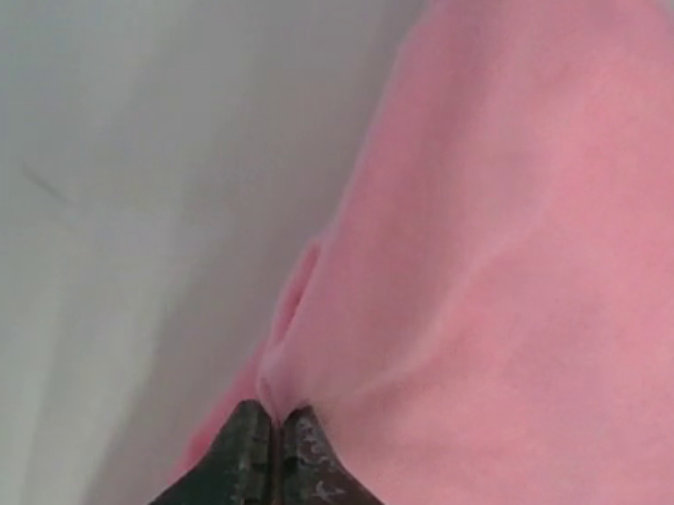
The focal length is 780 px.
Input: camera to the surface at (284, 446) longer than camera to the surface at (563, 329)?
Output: No.
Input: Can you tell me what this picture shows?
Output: Dark gripper fingertips are at the edge of a piece of soft pink fabric, with a plain whitish-grey surface to the left.
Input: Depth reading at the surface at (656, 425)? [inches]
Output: 7.3in.
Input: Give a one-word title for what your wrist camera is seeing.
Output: Fabric
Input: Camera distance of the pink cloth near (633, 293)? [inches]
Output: 6.9in.
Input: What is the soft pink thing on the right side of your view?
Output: a piece of pink fabric
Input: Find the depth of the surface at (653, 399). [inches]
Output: 7.2in.
